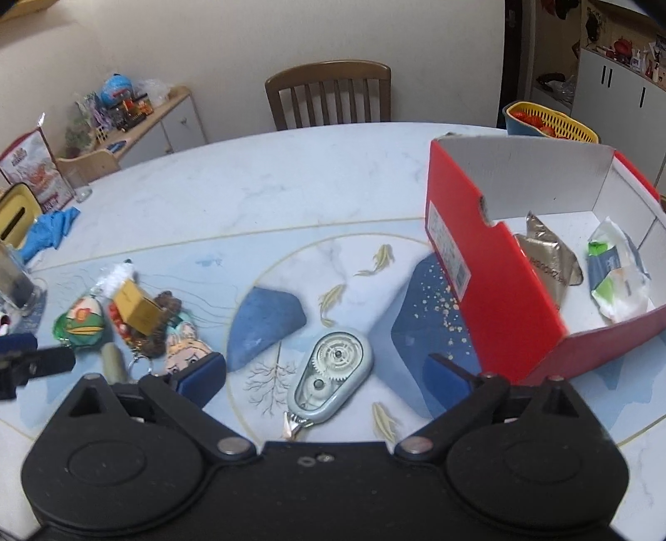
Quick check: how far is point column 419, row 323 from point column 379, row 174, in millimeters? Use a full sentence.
The direct distance between point column 419, row 323 and point column 379, row 174 works out to 244 millimeters.
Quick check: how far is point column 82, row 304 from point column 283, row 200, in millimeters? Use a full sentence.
The direct distance between point column 82, row 304 and point column 283, row 200 works out to 287 millimeters.
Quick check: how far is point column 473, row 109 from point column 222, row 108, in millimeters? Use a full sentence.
The direct distance between point column 473, row 109 and point column 222, row 108 works out to 1064 millimeters.
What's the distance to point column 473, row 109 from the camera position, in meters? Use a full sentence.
The range from the camera to point column 473, row 109 is 1.08 meters.
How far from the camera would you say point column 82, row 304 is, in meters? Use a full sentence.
Point column 82, row 304 appears at a camera distance of 0.27 meters.
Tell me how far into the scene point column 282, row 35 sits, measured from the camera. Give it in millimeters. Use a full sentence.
In this image, the depth of point column 282, row 35 is roughly 862 millimeters.
